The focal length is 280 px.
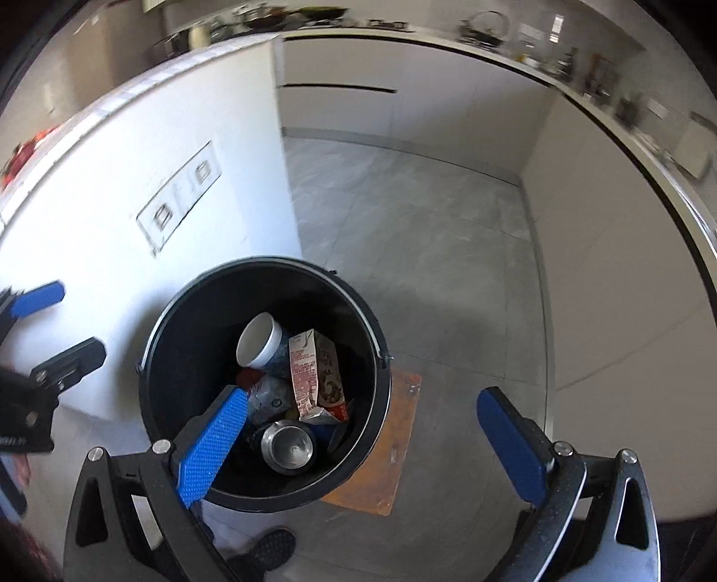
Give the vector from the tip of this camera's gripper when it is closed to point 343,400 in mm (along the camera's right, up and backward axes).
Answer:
(-22, -72, -183)

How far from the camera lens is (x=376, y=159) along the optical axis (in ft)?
4.791

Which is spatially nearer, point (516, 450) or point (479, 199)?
point (516, 450)

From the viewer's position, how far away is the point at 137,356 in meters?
0.309

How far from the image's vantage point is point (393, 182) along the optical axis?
1.352 m

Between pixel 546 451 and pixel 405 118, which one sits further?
pixel 405 118

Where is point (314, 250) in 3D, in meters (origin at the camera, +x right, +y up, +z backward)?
(-0.190, 0.244, -1.113)

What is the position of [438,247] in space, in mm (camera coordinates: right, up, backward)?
(339, 269, -1150)

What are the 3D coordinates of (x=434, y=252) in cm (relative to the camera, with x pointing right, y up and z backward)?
(31.7, 24.0, -113.4)

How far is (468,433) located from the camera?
0.794m

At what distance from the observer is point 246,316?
1.067ft

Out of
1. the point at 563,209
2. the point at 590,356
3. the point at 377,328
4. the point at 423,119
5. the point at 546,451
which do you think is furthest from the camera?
the point at 423,119

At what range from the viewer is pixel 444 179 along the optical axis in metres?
1.398

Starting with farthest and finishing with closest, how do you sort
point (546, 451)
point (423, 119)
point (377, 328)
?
point (423, 119), point (377, 328), point (546, 451)

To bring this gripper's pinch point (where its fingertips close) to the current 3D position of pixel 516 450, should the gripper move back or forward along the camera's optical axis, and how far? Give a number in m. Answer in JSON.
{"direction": "back", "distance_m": 0.057}

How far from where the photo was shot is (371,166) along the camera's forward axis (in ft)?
4.663

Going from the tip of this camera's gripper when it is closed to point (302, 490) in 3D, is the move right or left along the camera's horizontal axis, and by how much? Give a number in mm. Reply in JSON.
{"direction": "left", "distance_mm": 45}

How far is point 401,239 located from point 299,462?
104.9 centimetres

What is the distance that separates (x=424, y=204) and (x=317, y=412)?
1245 mm

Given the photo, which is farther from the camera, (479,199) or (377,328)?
(479,199)

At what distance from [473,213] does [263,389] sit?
1.326 m

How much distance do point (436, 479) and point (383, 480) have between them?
19.29 inches

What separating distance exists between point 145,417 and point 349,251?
1.004 m

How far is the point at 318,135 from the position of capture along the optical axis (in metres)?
1.551

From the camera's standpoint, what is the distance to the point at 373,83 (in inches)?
45.10

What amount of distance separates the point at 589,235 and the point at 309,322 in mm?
992

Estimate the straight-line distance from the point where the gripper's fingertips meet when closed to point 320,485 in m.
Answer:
0.111
